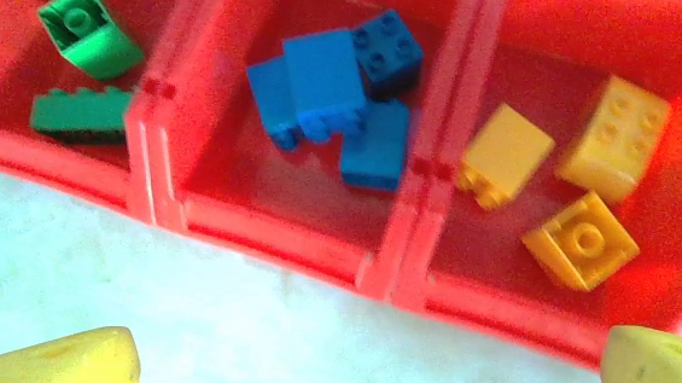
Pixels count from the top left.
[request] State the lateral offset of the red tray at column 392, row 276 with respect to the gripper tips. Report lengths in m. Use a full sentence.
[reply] Lining my fingers up with the red tray at column 392, row 276 takes a sideways move of 0.011 m to the right.
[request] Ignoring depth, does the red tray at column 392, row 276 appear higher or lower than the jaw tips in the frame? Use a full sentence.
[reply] In the frame, the red tray at column 392, row 276 appears higher than the jaw tips.
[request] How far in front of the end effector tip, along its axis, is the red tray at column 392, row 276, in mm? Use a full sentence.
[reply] Projected onto the approach axis, the distance from the fingertips to the red tray at column 392, row 276 comes to 103 mm.
